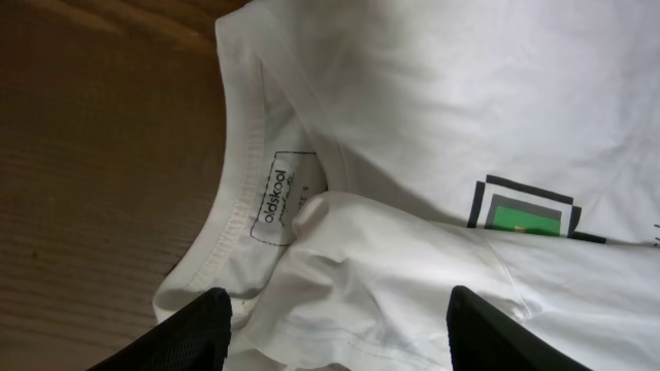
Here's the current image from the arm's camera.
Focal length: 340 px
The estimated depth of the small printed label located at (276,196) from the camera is 20.6 centimeters.
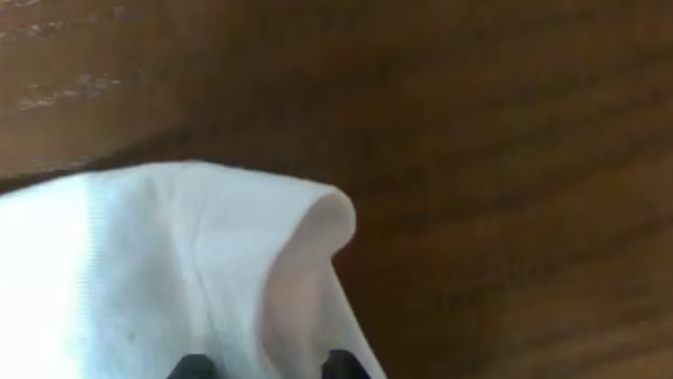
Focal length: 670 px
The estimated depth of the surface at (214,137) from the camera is 9.8 centimeters.
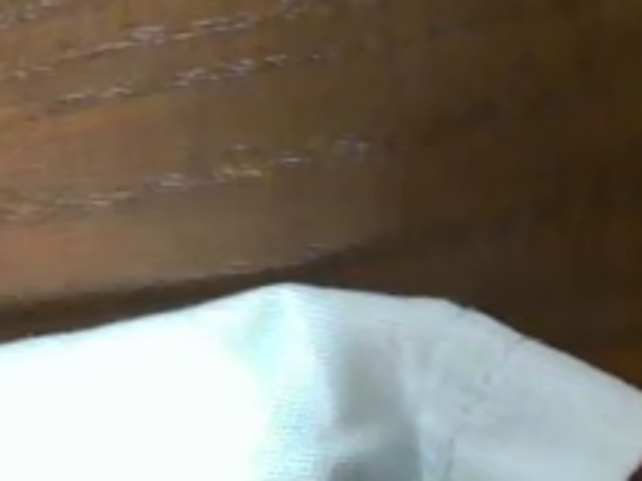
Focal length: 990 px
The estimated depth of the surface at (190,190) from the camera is 10.5 centimeters.
